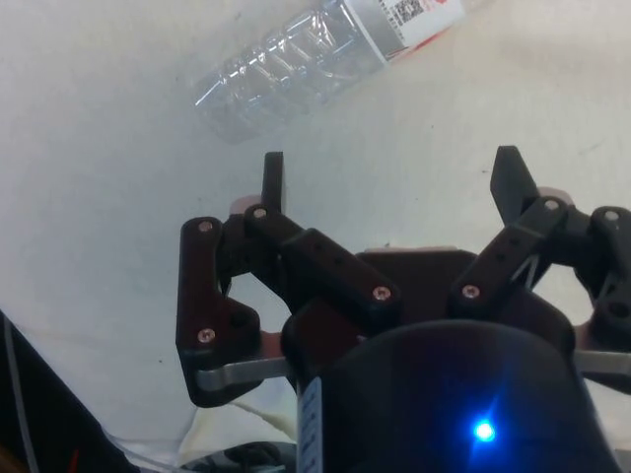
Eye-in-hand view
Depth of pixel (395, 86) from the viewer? 40.4 cm
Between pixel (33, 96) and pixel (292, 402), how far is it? 41.5 cm
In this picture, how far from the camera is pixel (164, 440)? 75.4 cm
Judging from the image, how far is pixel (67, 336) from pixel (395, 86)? 41.3 cm
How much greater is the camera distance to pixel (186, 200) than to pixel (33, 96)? 6.5 cm
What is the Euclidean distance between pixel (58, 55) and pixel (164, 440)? 51.7 cm
